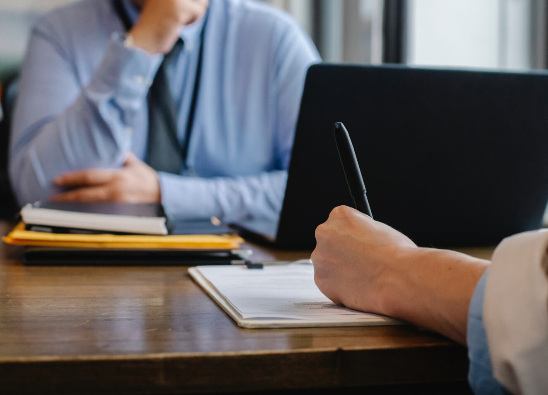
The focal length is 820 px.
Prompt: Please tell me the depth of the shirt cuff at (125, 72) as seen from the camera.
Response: 139 centimeters

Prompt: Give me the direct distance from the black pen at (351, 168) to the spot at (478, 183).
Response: 26 centimeters

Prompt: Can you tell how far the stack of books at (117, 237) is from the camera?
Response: 96 centimeters

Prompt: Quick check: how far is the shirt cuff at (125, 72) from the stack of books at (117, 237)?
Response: 50 centimeters

